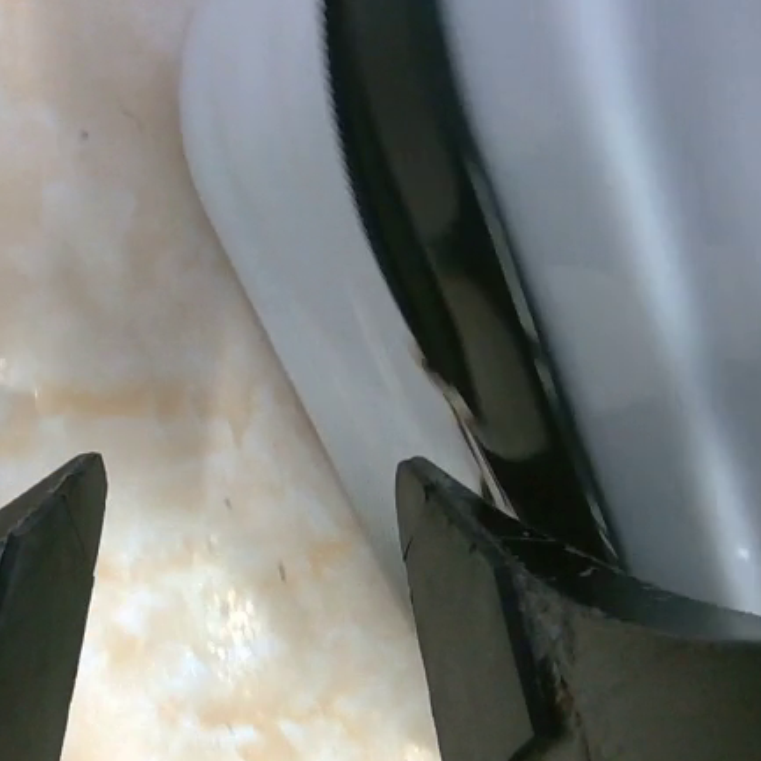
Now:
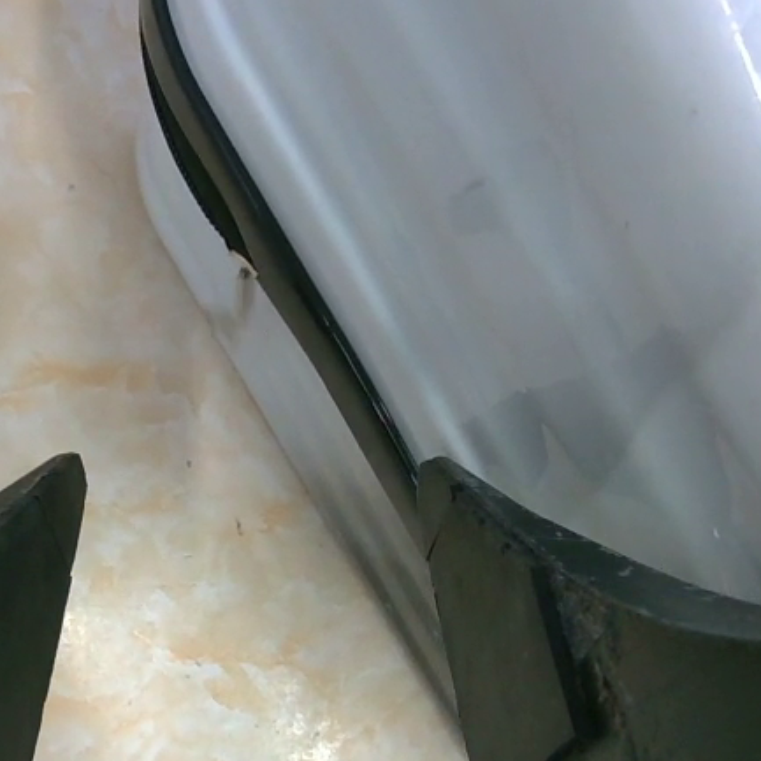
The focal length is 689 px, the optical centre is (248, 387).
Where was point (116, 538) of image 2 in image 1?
[140, 602]
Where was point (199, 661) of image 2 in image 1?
[231, 726]
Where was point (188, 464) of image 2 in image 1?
[228, 505]
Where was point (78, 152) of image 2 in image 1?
[92, 81]
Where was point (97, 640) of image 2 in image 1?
[117, 720]
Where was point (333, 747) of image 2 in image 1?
out of view
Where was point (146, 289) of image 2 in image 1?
[182, 282]
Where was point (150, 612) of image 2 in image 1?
[178, 681]
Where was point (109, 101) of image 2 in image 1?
[137, 3]
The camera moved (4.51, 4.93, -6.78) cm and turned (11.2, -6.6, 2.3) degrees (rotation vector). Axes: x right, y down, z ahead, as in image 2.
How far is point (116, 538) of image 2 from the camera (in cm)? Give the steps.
Same point in image 1: (140, 602)
Lens distortion: small
With the camera's turn undone = (140, 602) rotated by (-11.2, 6.6, -2.3) degrees = (227, 761)
Disparity in y = 761 − 538 = 223 px
Pixels from centre = 761 − 387 = 374 px
Depth = (focal length × move down − pixels from centre × move ahead) ÷ disparity = (689 × 4.93 − 374 × (-6.78)) ÷ 223 = (3396.77 − (-2535.72)) ÷ 223 = 5932.49 ÷ 223 = 26.6 cm
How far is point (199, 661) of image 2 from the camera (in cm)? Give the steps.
Same point in image 1: (231, 726)
Lens distortion: small
With the camera's turn undone = (231, 726) rotated by (-11.2, 6.6, -2.3) degrees = (332, 915)
Disparity in y = 915 − 661 = 254 px
Pixels from centre = 915 − 387 = 528 px
Depth = (focal length × move down − pixels from centre × move ahead) ÷ disparity = (689 × 4.93 − 528 × (-6.78)) ÷ 254 = (3396.77 − (-3579.84)) ÷ 254 = 6976.61 ÷ 254 = 27.5 cm
